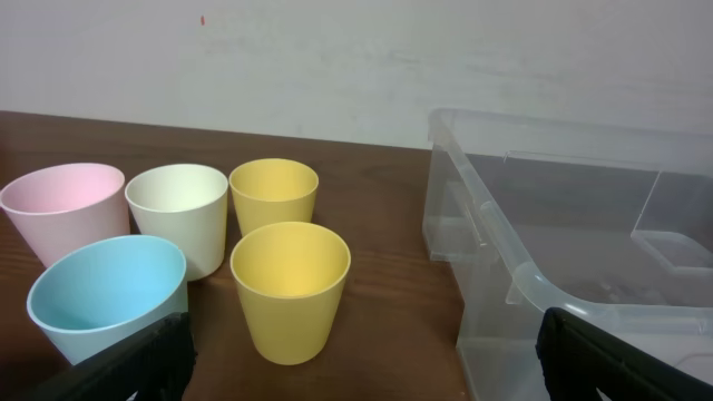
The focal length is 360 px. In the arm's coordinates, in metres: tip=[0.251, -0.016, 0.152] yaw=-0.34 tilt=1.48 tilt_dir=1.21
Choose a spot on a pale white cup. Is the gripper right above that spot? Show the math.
Pale white cup: at (176, 194)
Going straight down, the gripper lands: below the image
Offset right in the image ≈ -0.151 m
Offset up in the image ≈ 0.216 m
Image right, in the arm's axes = (cos(yaw), sin(yaw)) = (cos(-0.34), sin(-0.34)) = (0.943, -0.333)
Image up, in the arm's axes = (-sin(yaw), cos(yaw)) = (0.333, 0.943)
Move = offset right * image right + offset up * image up = -0.151 * (0.943, -0.333) + 0.216 * (0.333, 0.943) = (-0.070, 0.254) m
Target = tip + move = (0.251, -0.016) + (-0.070, 0.254) = (0.181, 0.238) m
Length of the move = sqrt((-0.070)^2 + 0.254^2) = 0.263 m
Lined up (within 0.02 m)? 0.263 >= 0.02, so no
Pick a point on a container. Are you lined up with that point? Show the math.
Container: at (568, 216)
Going straight down, the gripper lands: below the image
Offset right in the image ≈ 0.281 m
Offset up in the image ≈ 0.306 m
Image right, in the arm's axes = (cos(yaw), sin(yaw)) = (cos(-0.34), sin(-0.34)) = (0.943, -0.333)
Image up, in the arm's axes = (-sin(yaw), cos(yaw)) = (0.333, 0.943)
Move = offset right * image right + offset up * image up = 0.281 * (0.943, -0.333) + 0.306 * (0.333, 0.943) = (0.367, 0.195) m
Target = tip + move = (0.251, -0.016) + (0.367, 0.195) = (0.618, 0.179) m
Length of the move = sqrt(0.367^2 + 0.195^2) = 0.416 m
Lined up (within 0.02 m)? 0.416 >= 0.02, so no
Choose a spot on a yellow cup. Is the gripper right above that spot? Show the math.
Yellow cup: at (291, 257)
Going straight down, the gripper lands: below the image
Offset right in the image ≈ -0.036 m
Offset up in the image ≈ 0.146 m
Image right, in the arm's axes = (cos(yaw), sin(yaw)) = (cos(-0.34), sin(-0.34)) = (0.943, -0.333)
Image up, in the arm's axes = (-sin(yaw), cos(yaw)) = (0.333, 0.943)
Move = offset right * image right + offset up * image up = -0.036 * (0.943, -0.333) + 0.146 * (0.333, 0.943) = (0.015, 0.150) m
Target = tip + move = (0.251, -0.016) + (0.015, 0.150) = (0.266, 0.134) m
Length of the move = sqrt(0.015^2 + 0.150^2) = 0.151 m
Lined up (within 0.02 m)? 0.151 >= 0.02, so no
